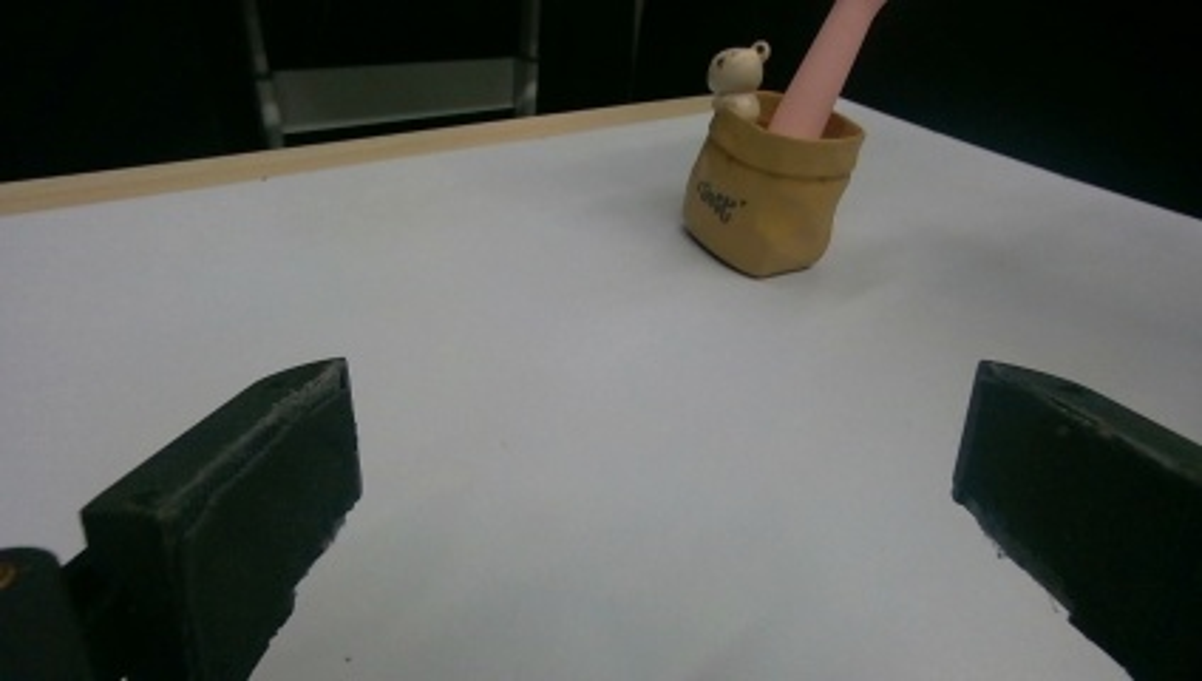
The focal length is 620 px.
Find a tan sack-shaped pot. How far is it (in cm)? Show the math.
Location: (769, 177)
Opposite edges: (698, 162), (835, 208)
Size in pixels = √((835 − 698)² + (208 − 162)²) = 145 px
True size ≈ 7.5 cm
Depth = focal length × true size ÷ size in pixels = 620 × 7.5 ÷ 145 = 32.1 cm
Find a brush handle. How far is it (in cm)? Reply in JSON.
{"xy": [806, 103], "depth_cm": 31.5}
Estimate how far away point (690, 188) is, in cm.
35.0
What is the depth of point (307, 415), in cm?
7.4
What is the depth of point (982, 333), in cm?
31.8
